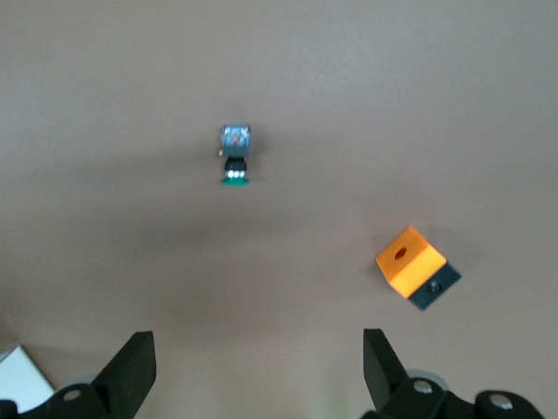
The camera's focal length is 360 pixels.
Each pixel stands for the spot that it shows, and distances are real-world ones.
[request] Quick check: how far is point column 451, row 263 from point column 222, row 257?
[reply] 13.5 inches
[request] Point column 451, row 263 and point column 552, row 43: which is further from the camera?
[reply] point column 451, row 263
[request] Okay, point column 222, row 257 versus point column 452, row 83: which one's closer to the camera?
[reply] point column 452, row 83
